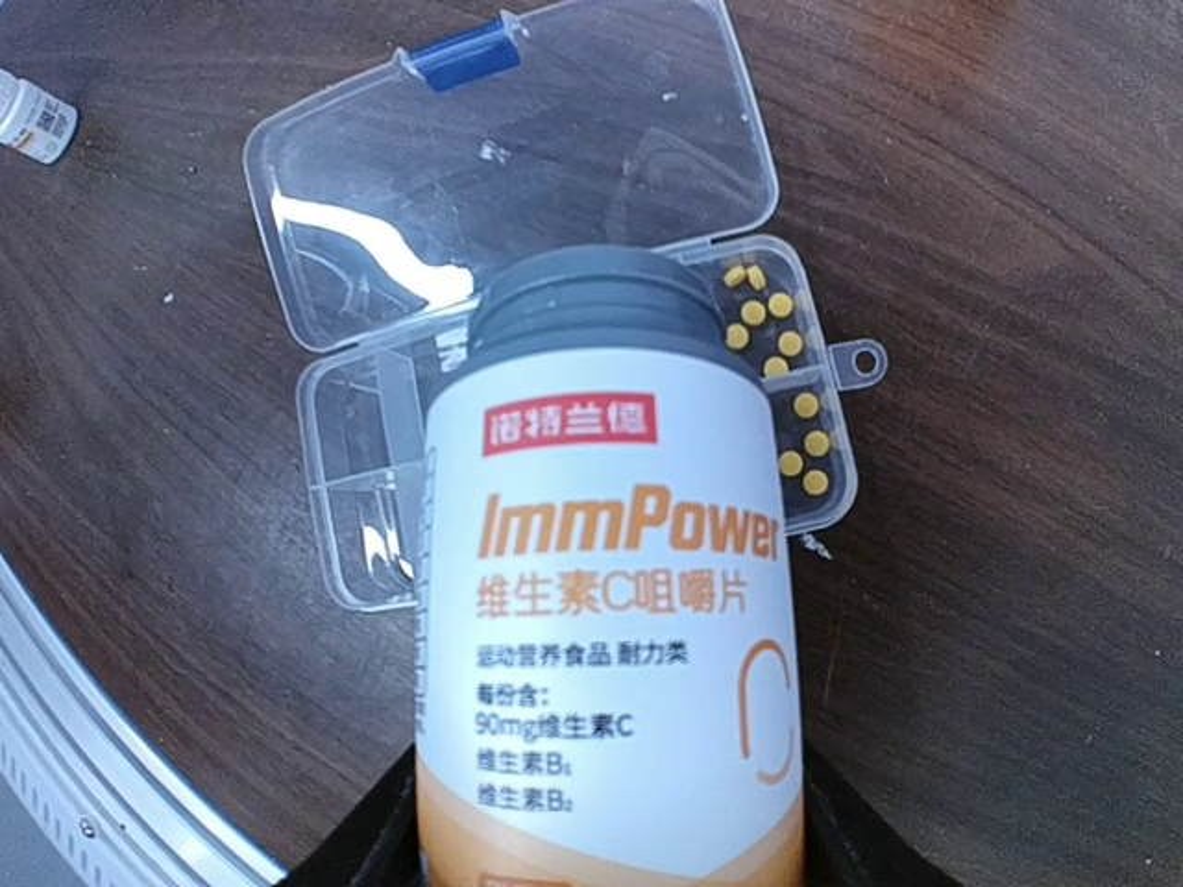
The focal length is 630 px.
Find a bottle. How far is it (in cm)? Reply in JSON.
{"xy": [610, 706], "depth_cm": 5.7}
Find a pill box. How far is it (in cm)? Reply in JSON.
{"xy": [588, 121], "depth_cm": 15.8}
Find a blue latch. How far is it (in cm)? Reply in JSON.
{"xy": [483, 50], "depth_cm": 13.2}
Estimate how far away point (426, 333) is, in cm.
14.9
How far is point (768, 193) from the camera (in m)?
0.135
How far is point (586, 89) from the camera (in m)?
0.159
